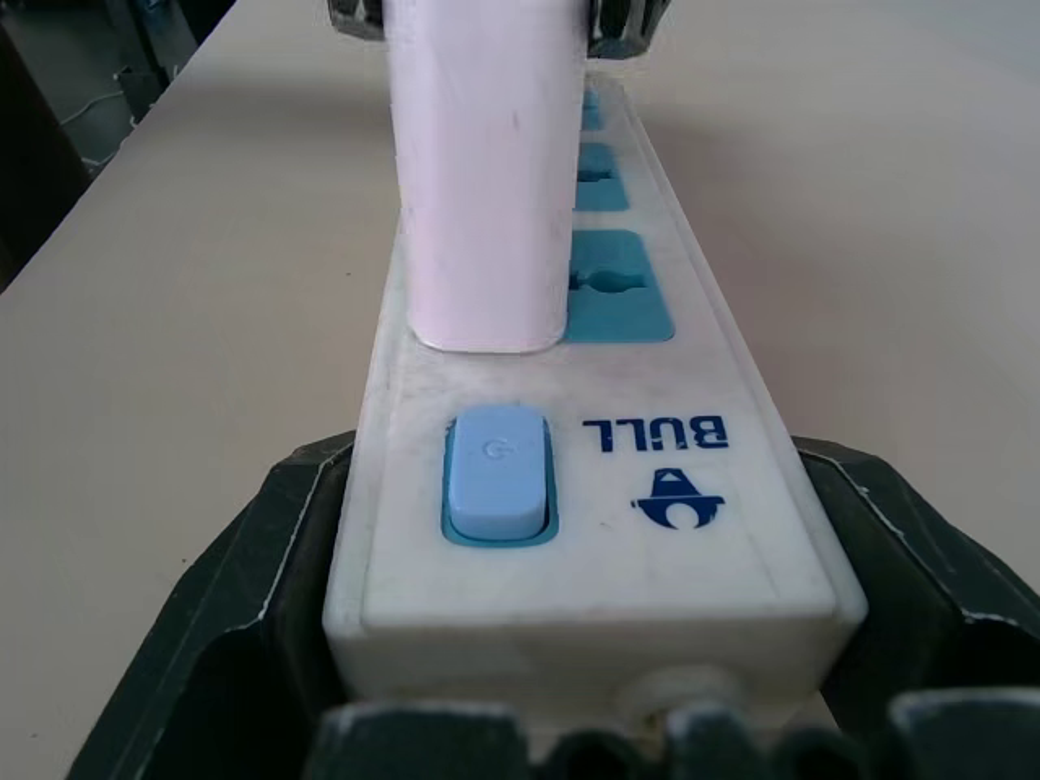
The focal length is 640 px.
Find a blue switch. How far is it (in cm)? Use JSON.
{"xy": [494, 475], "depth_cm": 6.9}
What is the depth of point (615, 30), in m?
0.069
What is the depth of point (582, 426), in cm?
7.8
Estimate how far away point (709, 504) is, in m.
0.070
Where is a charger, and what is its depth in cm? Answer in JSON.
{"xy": [485, 163], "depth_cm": 7.2}
